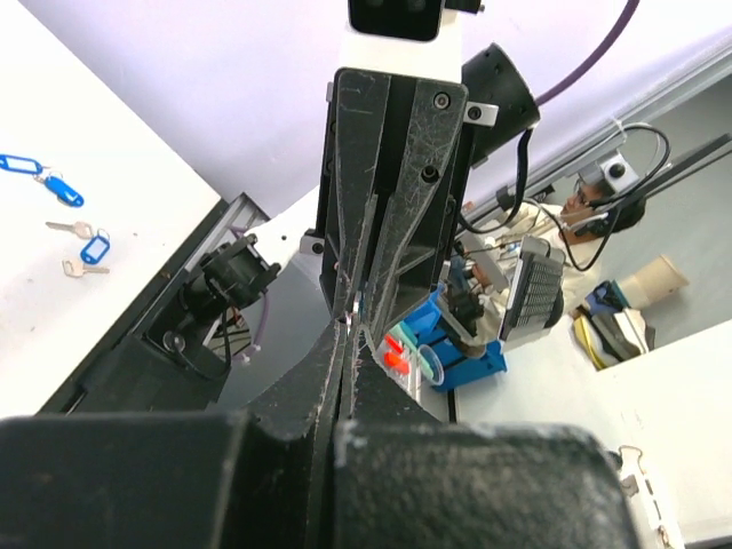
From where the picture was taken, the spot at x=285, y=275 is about 855 mm away.
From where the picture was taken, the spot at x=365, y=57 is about 200 mm away.
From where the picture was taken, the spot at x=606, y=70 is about 666 mm away.
